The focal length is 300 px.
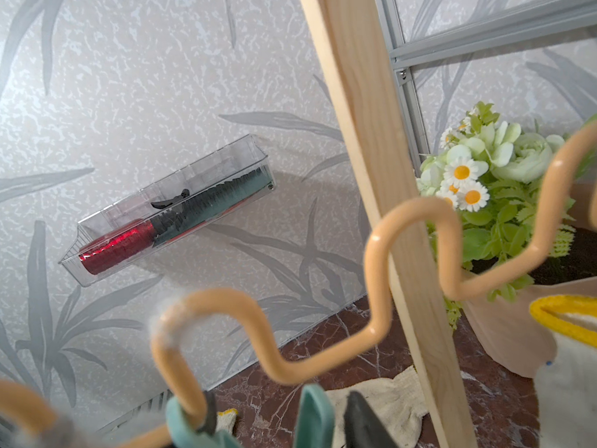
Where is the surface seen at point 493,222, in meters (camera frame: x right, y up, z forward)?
(0.180, 0.001, 0.294)

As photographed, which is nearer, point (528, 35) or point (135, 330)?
point (528, 35)

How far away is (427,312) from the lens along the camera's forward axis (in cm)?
17.2

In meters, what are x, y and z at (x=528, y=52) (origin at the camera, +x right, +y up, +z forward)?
(0.278, 0.195, 0.393)

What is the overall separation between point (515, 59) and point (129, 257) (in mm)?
603

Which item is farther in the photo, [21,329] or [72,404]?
[72,404]

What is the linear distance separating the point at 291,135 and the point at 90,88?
34.6cm

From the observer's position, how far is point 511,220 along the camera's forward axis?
28.5cm

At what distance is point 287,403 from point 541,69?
1.911 feet

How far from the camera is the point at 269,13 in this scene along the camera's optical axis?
0.510 m

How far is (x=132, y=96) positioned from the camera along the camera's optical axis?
485 millimetres

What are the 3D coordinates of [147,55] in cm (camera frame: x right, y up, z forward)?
(-24.7, 25.5, 47.4)

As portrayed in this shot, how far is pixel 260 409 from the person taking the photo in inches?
21.15

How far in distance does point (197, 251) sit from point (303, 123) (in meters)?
0.316

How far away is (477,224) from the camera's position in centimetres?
29.3

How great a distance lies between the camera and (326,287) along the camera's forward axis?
2.338 ft

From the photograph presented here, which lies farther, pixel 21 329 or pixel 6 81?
pixel 21 329

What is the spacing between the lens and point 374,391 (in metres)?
0.477

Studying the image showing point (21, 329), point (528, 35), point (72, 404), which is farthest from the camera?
point (72, 404)

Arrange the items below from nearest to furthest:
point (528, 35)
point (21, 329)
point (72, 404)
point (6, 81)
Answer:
point (528, 35) < point (6, 81) < point (21, 329) < point (72, 404)

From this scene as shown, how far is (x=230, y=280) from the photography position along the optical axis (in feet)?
2.090

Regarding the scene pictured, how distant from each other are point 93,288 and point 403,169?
24.90 inches

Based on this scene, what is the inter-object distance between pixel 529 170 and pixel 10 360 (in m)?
0.878
